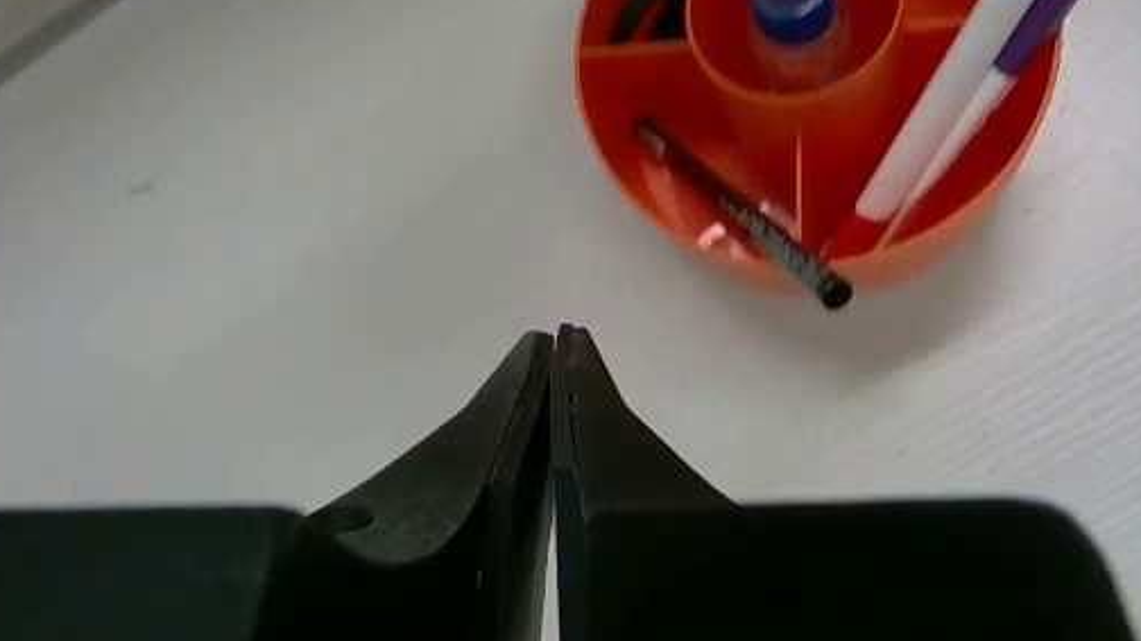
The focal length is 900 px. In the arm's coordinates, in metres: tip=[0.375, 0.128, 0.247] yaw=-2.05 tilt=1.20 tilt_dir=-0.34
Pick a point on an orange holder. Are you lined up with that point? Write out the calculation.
Orange holder: pixel (619, 116)
Spot straight below the gripper: (768, 438)
Gap right in the image ~ -0.033 m
Gap up in the image ~ 0.107 m
Image right, in the arm's axes = (cos(yaw), sin(yaw)) = (cos(-2.05), sin(-2.05)) = (-0.461, -0.887)
Image up, in the arm's axes = (-sin(yaw), cos(yaw)) = (0.887, -0.461)
Move = gap right * image right + gap up * image up = -0.033 * (-0.461, -0.887) + 0.107 * (0.887, -0.461) = (0.110, -0.020) m
Goal = tip + move = (0.375, 0.128) + (0.110, -0.020) = (0.485, 0.108) m
Distance to move = sqrt(0.110**2 + (-0.020)**2) = 0.112 m
Lined up (within 0.02 m)? 0.112 >= 0.02, so no
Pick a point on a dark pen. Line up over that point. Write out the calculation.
Dark pen: pixel (743, 216)
Spot straight below the gripper: (768, 438)
Gap right in the image ~ 0.011 m (measured in the arm's xy plane; from this camera angle, the point appears left of the landing spot)
Gap up in the image ~ 0.061 m
Image right, in the arm's axes = (cos(yaw), sin(yaw)) = (cos(-2.05), sin(-2.05)) = (-0.461, -0.887)
Image up, in the arm's axes = (-sin(yaw), cos(yaw)) = (0.887, -0.461)
Move = gap right * image right + gap up * image up = 0.011 * (-0.461, -0.887) + 0.061 * (0.887, -0.461) = (0.049, -0.038) m
Goal = tip + move = (0.375, 0.128) + (0.049, -0.038) = (0.424, 0.090) m
Distance to move = sqrt(0.049**2 + (-0.038)**2) = 0.062 m
Lined up before moving (within 0.02 m)? 0.062 >= 0.02, so no
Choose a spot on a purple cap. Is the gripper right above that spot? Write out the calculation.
Purple cap: pixel (1037, 21)
Spot straight below the gripper: (768, 438)
Gap right in the image ~ 0.099 m
Gap up in the image ~ 0.103 m
Image right, in the arm's axes = (cos(yaw), sin(yaw)) = (cos(-2.05), sin(-2.05)) = (-0.461, -0.887)
Image up, in the arm's axes = (-sin(yaw), cos(yaw)) = (0.887, -0.461)
Move = gap right * image right + gap up * image up = 0.099 * (-0.461, -0.887) + 0.103 * (0.887, -0.461) = (0.046, -0.135) m
Goal = tip + move = (0.375, 0.128) + (0.046, -0.135) = (0.421, -0.007) m
Distance to move = sqrt(0.046**2 + (-0.135)**2) = 0.143 m
Lined up (within 0.02 m)? 0.143 >= 0.02, so no
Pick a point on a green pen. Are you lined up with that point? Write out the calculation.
Green pen: pixel (653, 1)
Spot straight below the gripper: (768, 438)
Gap right in the image ~ -0.014 m
Gap up in the image ~ 0.138 m
Image right, in the arm's axes = (cos(yaw), sin(yaw)) = (cos(-2.05), sin(-2.05)) = (-0.461, -0.887)
Image up, in the arm's axes = (-sin(yaw), cos(yaw)) = (0.887, -0.461)
Move = gap right * image right + gap up * image up = -0.014 * (-0.461, -0.887) + 0.138 * (0.887, -0.461) = (0.129, -0.051) m
Goal = tip + move = (0.375, 0.128) + (0.129, -0.051) = (0.504, 0.077) m
Distance to move = sqrt(0.129**2 + (-0.051)**2) = 0.139 m
Lined up (within 0.02 m)? 0.139 >= 0.02, so no
